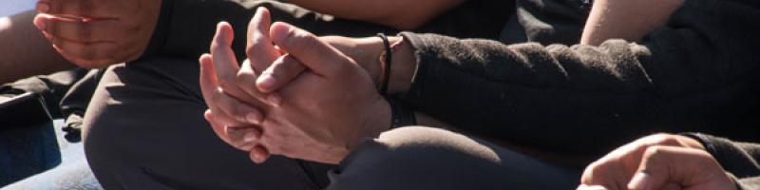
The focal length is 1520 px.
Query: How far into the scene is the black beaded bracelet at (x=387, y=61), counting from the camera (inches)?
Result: The distance between the lens and the black beaded bracelet at (x=387, y=61) is 55.7 inches.
